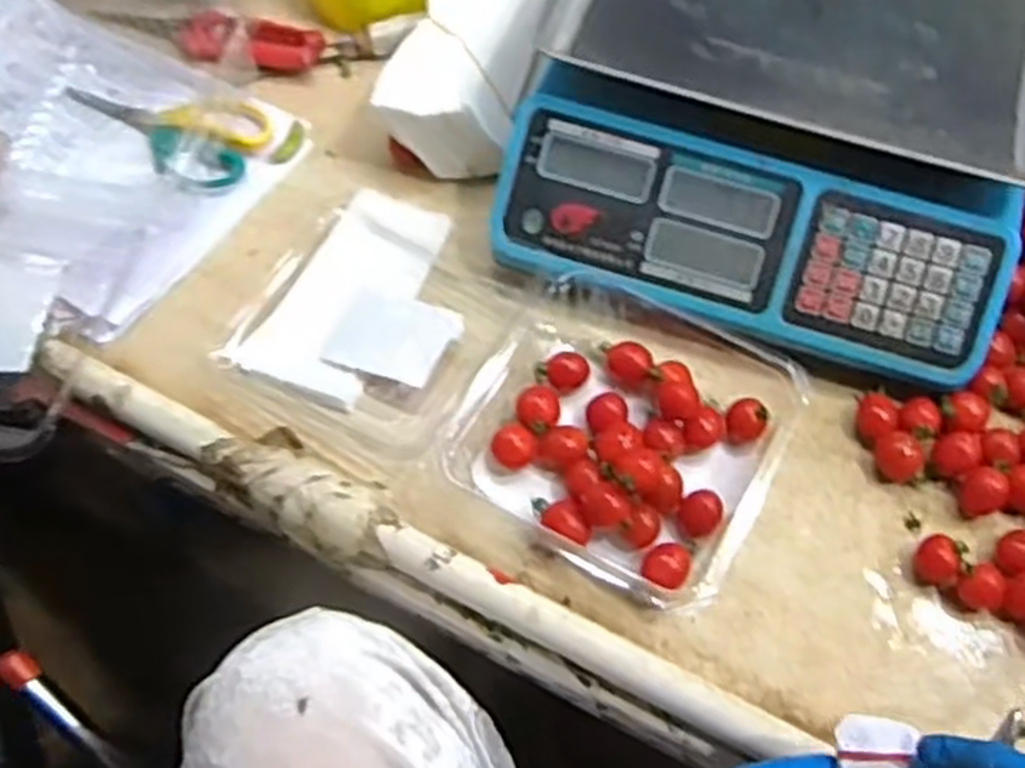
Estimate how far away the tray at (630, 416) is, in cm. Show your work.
Edge pixels: (481, 365), (762, 511)
Physical size ≈ 19.2 cm
Apparent size = sqrt((762 - 481)^2 + (511 - 365)^2) = 317 px
Focal length ≈ 950 px
Depth = focal length * physical size / apparent size = 950 * 19.2 / 317 = 57.5 cm
